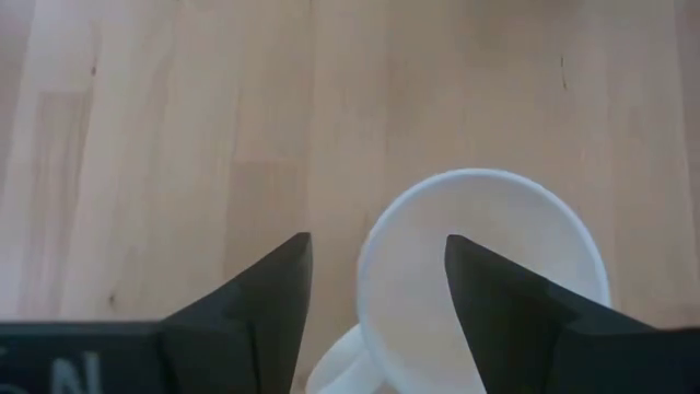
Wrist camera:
Which is more close to camera, point (x=226, y=319) or point (x=189, y=96)?
point (x=226, y=319)
Please report the distance between the lens and point (x=350, y=277). Use m.
~0.211 m
Give the depth of point (x=587, y=216) relative to the camera. Use m.
~0.216 m
Give me the direct distance from point (x=350, y=277) to point (x=226, y=319). Use m.
~0.158 m
Camera distance of point (x=644, y=313) (m)?
~0.208 m
